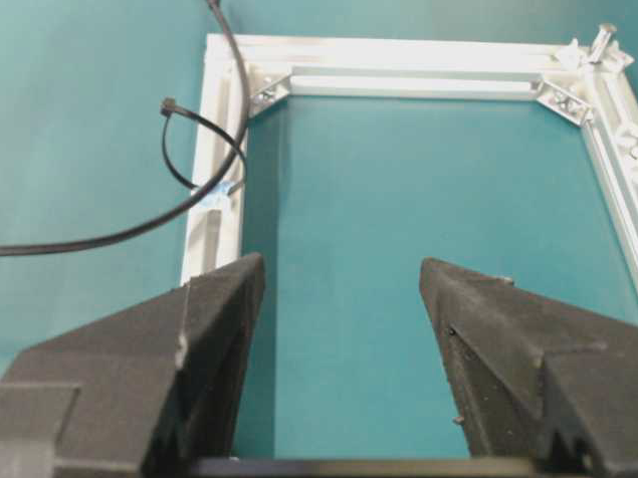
Would you say pixel (264, 40) sits under 1 meter away from the camera? (yes/no) Yes.
Which lies at a shorter distance from the camera: pixel (175, 293) or pixel (300, 156)? Going with pixel (175, 293).
Tell me the distance from the viewpoint to pixel (617, 428). Give it in metres. It's roughly 0.077 meters from the lens.
Depth reading at pixel (165, 373)? Give it in metres. That's 0.083 meters.
Along the viewing direction, how far away is pixel (581, 146)? Give it in metres. It's roughly 0.459 meters from the lens.
What is the direct line distance between pixel (300, 156) and pixel (165, 373)? Give it in metres. 0.363 meters or so.
What distance is there between pixel (264, 40) and pixel (412, 383)? Give it in metres. Looks like 0.269 meters.
Please report the distance between the lens and pixel (412, 383). Give it in metres. 0.349 meters, roughly.
